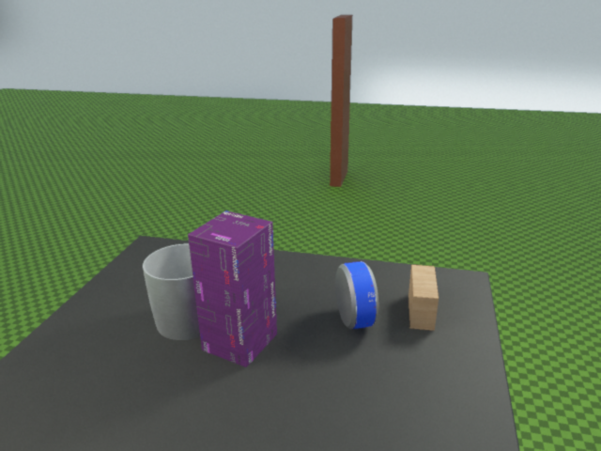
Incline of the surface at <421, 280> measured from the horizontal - 0°
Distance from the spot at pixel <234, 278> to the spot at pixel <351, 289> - 6 inches
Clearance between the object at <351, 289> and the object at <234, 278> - 4 inches
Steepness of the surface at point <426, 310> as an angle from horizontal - 90°
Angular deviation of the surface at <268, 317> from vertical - 0°
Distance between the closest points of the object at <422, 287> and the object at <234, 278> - 7 inches
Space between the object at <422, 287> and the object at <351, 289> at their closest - 2 inches
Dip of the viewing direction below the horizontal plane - 26°
